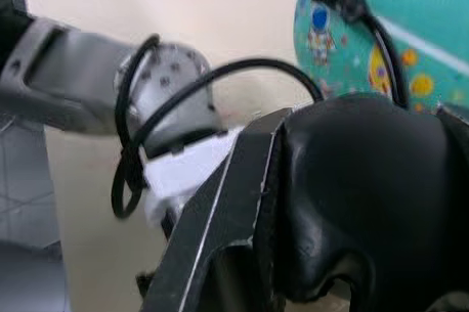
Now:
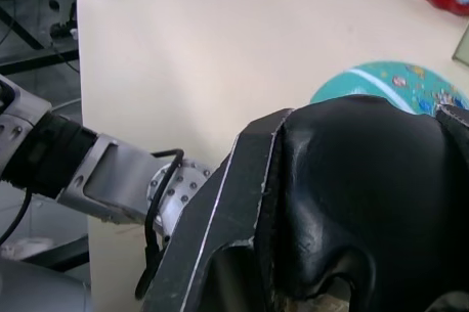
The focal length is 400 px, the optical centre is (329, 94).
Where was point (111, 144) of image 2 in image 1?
[57, 30]
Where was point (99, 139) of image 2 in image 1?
[39, 22]
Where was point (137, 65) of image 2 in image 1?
[98, 3]
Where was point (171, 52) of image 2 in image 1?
out of view
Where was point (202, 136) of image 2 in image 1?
hidden
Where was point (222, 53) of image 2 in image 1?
out of view
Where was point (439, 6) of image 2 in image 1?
out of view
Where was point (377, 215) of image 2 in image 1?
on the gripper
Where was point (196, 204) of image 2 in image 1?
on the gripper
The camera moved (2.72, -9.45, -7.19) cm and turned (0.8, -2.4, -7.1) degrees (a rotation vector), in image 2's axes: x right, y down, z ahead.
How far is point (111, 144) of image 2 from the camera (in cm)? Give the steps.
Same point in image 1: (57, 30)
Lens distortion: too large to triangulate
Depth: about 31.9 cm
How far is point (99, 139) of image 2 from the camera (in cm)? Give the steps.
Same point in image 1: (39, 22)
Lens distortion: too large to triangulate
Depth: about 31.2 cm
